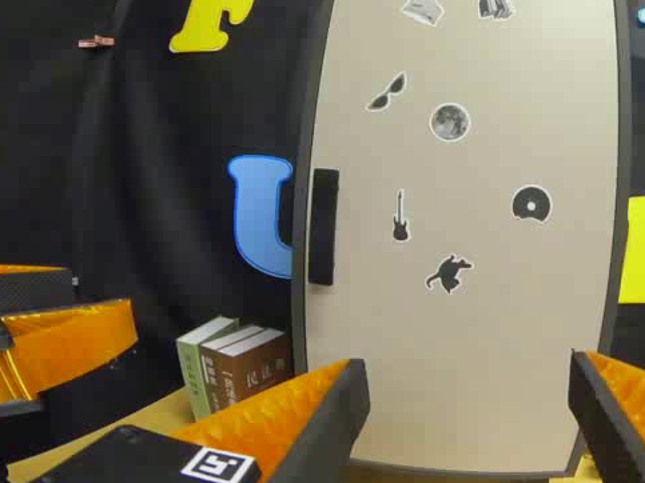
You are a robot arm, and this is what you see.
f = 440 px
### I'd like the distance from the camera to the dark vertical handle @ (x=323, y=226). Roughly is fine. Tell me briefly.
Looks like 49 cm.

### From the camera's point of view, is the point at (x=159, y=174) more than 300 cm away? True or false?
False.

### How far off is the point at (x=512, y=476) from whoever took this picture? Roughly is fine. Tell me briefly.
Around 47 cm.

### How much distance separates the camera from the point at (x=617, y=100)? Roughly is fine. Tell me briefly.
Close to 36 cm.

